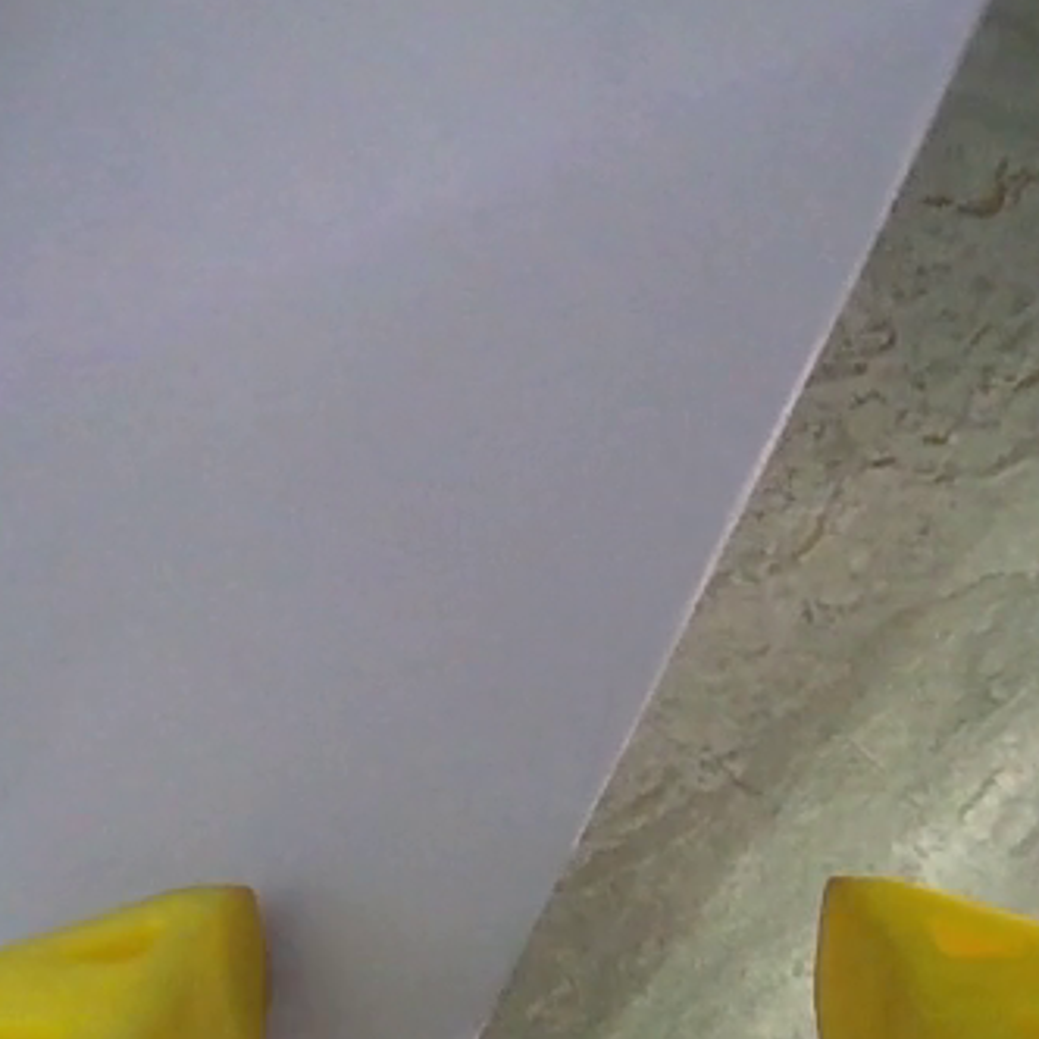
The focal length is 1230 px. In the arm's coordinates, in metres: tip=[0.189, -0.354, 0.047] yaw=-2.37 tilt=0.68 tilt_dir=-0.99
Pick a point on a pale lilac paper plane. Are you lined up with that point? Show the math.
Pale lilac paper plane: pixel (367, 145)
Going straight down, the gripper lands at: (495, 911)
Error right in the picture ~ -0.013 m
Error up in the picture ~ 0.080 m
Picture right, in the arm's axes = (cos(yaw), sin(yaw)) = (cos(-2.37), sin(-2.37)) = (-0.717, -0.697)
Picture up, in the arm's axes = (-sin(yaw), cos(yaw)) = (0.697, -0.717)
Move = error right * picture right + error up * picture up = -0.013 * (-0.717, -0.697) + 0.080 * (0.697, -0.717) = (0.065, -0.048) m
Target = tip + move = (0.189, -0.354) + (0.065, -0.048) = (0.254, -0.402) m
Distance to move = sqrt(0.065**2 + (-0.048)**2) = 0.081 m
Lined up (within 0.02 m)? 0.081 >= 0.02, so no
